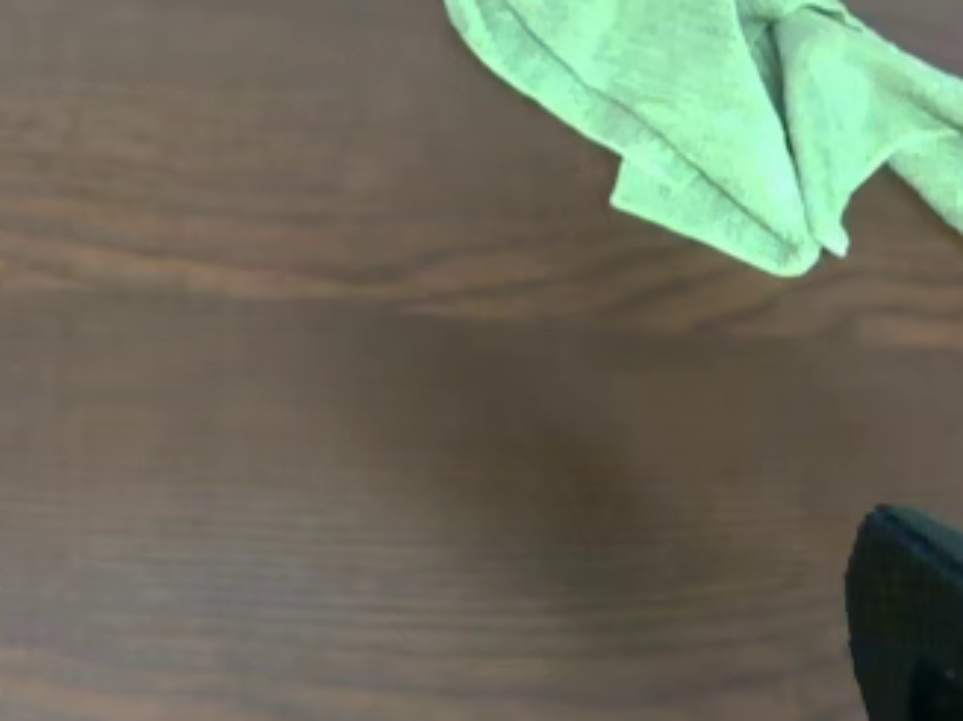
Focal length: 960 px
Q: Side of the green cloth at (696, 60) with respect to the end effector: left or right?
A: Right
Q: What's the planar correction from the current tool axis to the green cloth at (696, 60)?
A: Right 16.5 cm; down 5.3 cm
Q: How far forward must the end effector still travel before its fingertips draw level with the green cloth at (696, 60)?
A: 41.3 cm
